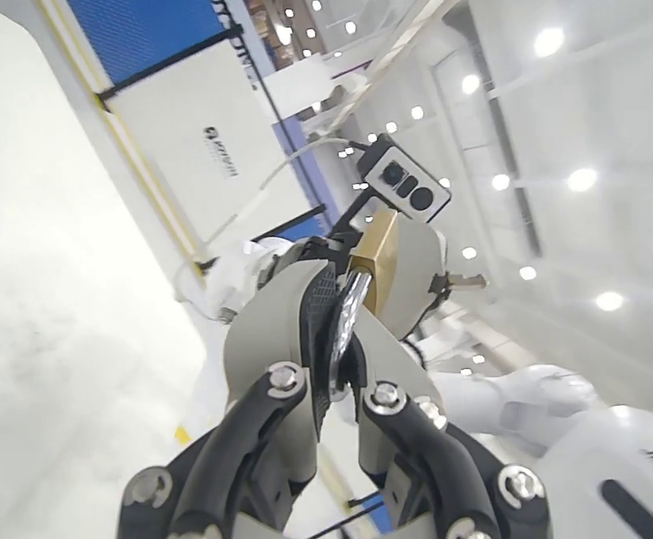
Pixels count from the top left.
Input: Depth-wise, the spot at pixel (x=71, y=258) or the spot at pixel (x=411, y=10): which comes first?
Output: The spot at pixel (x=71, y=258)
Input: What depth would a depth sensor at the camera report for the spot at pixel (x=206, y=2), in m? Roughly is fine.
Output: 2.8 meters
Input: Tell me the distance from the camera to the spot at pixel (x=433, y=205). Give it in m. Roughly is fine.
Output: 0.3 meters
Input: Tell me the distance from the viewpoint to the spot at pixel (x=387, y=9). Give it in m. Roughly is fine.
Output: 5.0 meters
